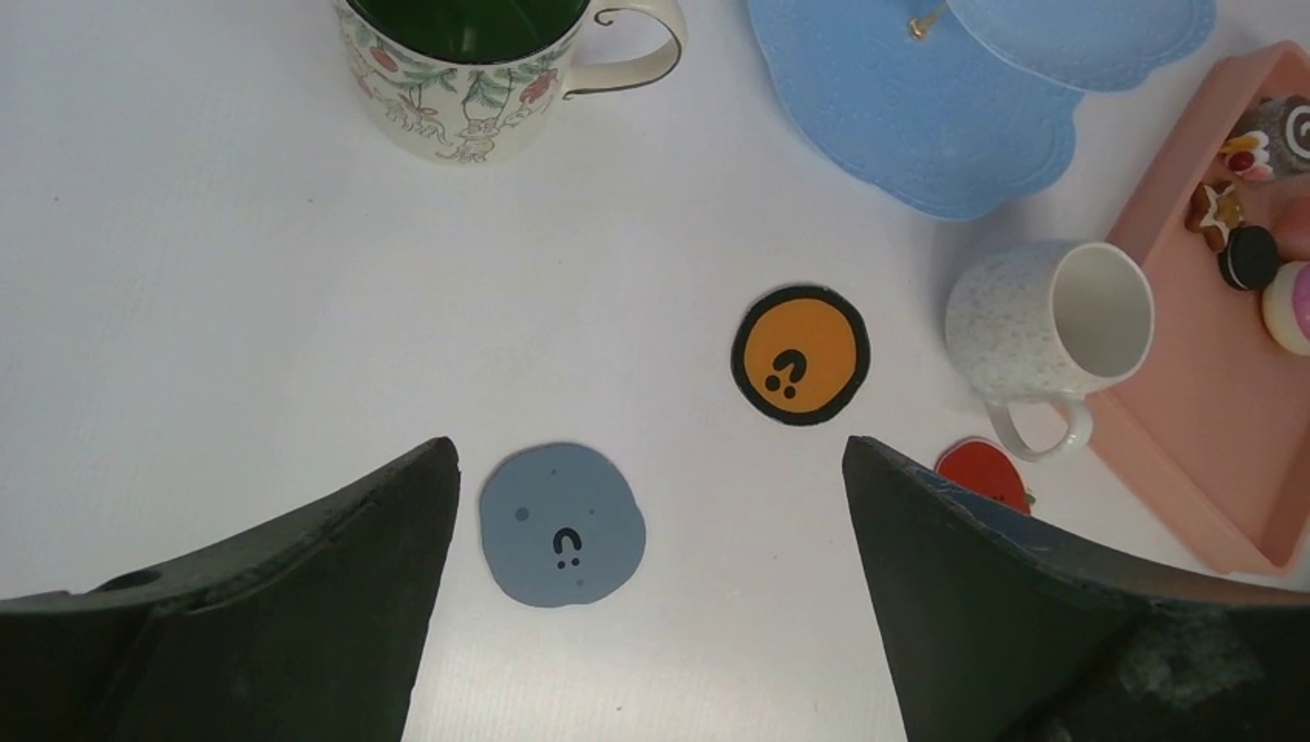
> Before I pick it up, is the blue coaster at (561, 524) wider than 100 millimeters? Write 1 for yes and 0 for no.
0
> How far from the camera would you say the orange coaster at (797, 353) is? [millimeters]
395 millimeters
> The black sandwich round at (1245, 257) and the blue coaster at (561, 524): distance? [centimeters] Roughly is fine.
52 centimeters
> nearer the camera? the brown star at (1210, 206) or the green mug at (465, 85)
the green mug
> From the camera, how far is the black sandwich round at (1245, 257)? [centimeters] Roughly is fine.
47 centimeters
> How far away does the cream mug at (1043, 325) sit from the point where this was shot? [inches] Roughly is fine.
14 inches
